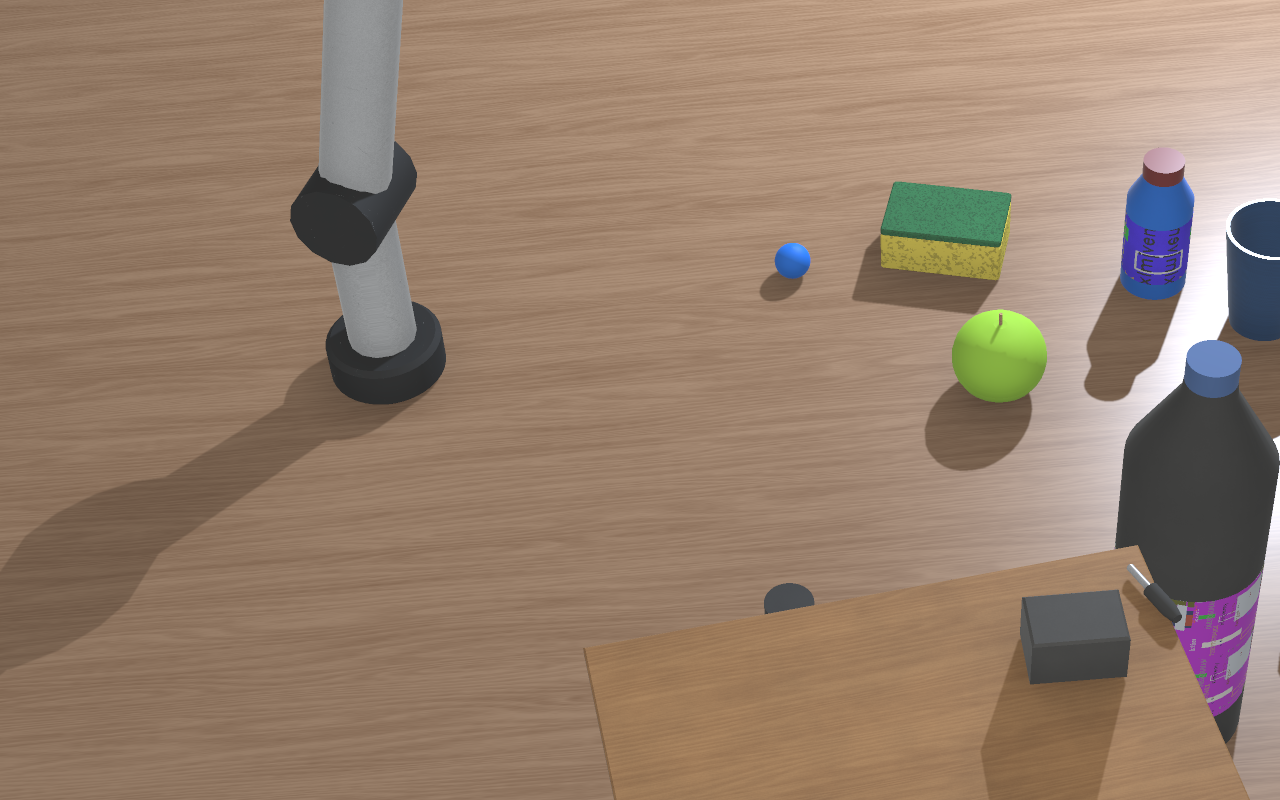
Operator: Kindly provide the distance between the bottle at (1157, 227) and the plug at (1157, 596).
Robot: That's roughly 0.6 m.
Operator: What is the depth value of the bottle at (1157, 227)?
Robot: Depth: 1.8 m.
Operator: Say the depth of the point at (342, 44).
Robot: Somewhere near 1.6 m.
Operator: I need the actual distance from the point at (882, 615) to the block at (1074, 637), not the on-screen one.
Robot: Straight line: 0.1 m.
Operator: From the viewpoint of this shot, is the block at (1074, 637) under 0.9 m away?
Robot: No.
